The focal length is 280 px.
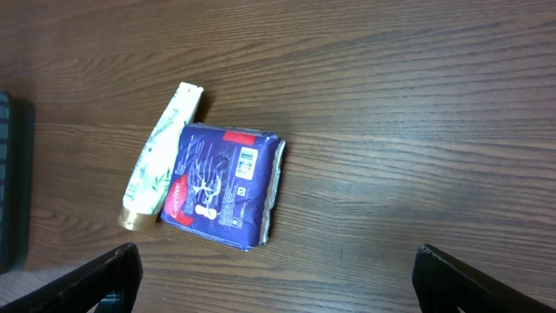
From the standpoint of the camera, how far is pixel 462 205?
27.5 cm

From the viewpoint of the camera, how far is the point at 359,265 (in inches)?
12.03

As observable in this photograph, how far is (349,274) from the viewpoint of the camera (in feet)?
1.01

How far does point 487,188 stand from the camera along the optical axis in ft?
0.88

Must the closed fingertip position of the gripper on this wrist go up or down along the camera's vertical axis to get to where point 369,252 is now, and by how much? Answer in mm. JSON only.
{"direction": "down", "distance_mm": 70}

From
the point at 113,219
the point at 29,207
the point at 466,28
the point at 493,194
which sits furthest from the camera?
the point at 29,207

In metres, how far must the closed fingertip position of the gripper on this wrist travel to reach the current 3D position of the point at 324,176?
0.24

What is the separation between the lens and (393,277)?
0.958ft

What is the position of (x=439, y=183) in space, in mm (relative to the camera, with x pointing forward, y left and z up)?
(285, -167, -28)

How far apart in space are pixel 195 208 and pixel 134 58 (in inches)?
11.70

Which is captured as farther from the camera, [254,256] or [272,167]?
[254,256]

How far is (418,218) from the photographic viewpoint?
289mm

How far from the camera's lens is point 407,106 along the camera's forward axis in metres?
0.30

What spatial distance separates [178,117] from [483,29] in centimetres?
36.2

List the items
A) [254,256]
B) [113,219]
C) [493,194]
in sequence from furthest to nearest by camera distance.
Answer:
[113,219] > [254,256] > [493,194]

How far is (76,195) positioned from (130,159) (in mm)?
137

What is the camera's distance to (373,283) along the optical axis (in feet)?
0.98

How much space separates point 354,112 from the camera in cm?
32.2

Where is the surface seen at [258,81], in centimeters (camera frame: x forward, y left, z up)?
(37.2, 2.2, 9.7)

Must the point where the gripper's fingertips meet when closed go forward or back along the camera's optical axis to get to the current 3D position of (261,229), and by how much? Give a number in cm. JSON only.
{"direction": "forward", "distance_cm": 21.4}

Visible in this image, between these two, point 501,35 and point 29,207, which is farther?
point 29,207

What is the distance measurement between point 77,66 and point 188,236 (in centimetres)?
38.7

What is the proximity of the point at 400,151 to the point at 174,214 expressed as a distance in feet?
0.86

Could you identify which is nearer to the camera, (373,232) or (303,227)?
(373,232)

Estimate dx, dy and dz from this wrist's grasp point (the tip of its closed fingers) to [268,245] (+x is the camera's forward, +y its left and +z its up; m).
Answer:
(0.252, 0.009, -0.076)

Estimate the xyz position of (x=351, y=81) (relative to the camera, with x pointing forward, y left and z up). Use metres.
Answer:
(0.327, -0.088, 0.086)

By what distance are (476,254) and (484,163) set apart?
87mm
